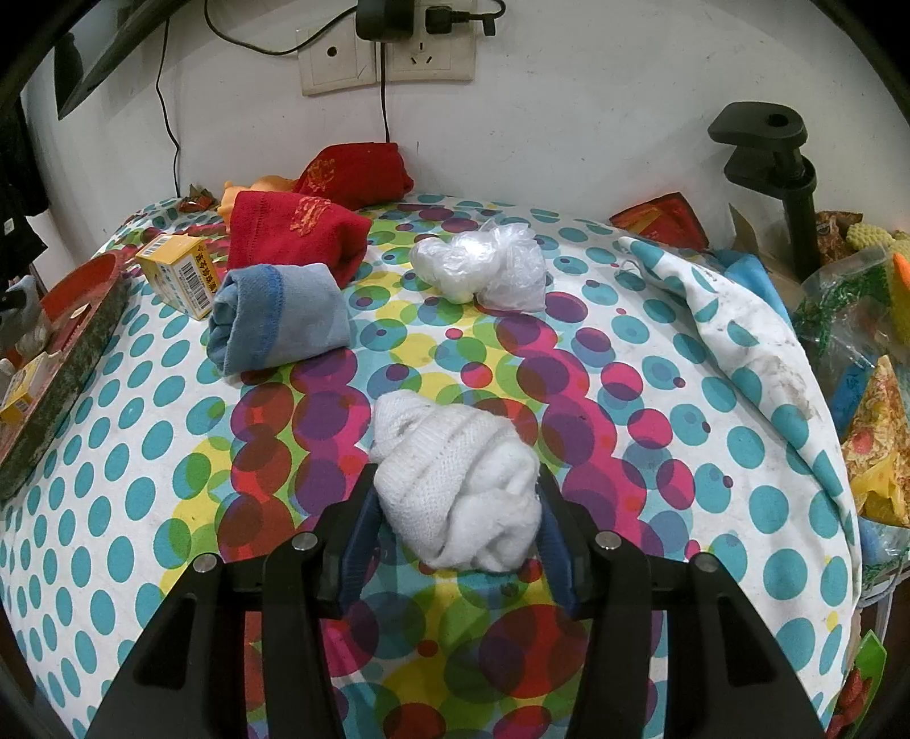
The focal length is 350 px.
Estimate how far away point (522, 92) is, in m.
0.20
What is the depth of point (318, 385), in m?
0.16
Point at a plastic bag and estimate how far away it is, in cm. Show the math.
Pixel: (497, 262)
Edges: (410, 259), (545, 268)
Size in the image = √((545 − 410)² + (268 − 259)²) = 135 px
Real size ≈ 7.0 cm
Depth = focal length × real size / size in the image = 350 × 7.0 / 135 = 18.1 cm
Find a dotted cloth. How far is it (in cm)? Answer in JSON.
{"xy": [169, 463], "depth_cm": 12.9}
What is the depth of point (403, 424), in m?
0.11
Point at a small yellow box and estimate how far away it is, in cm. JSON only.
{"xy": [175, 262], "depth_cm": 16.0}
